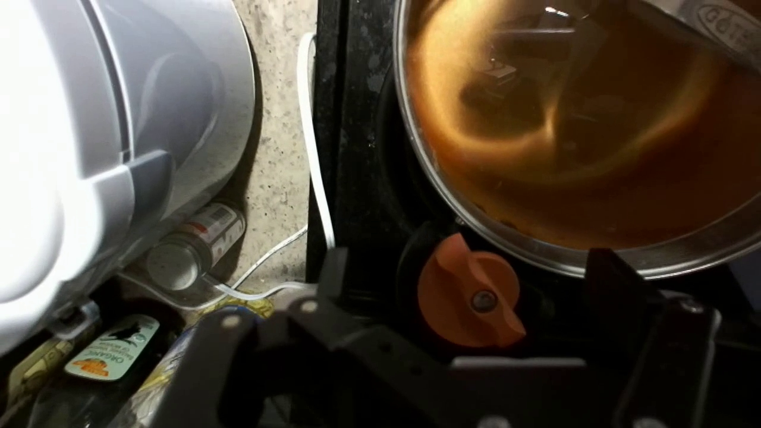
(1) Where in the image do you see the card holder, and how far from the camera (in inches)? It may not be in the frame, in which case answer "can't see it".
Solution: can't see it
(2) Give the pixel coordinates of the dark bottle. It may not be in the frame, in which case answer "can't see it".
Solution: (x=66, y=398)
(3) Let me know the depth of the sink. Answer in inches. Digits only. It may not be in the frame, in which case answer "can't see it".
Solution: can't see it
